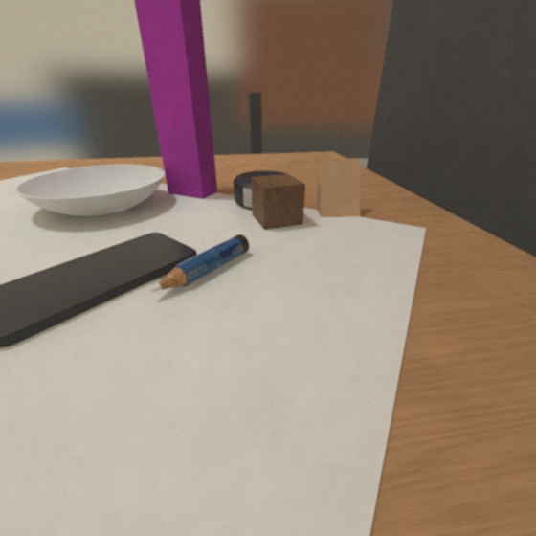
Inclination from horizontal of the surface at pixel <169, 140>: 90 degrees
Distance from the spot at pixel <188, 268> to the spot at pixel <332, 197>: 8.7 inches
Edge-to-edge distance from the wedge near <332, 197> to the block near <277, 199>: 1.2 inches
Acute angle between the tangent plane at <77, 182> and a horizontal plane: 44 degrees
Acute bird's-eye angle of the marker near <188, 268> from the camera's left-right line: 52 degrees
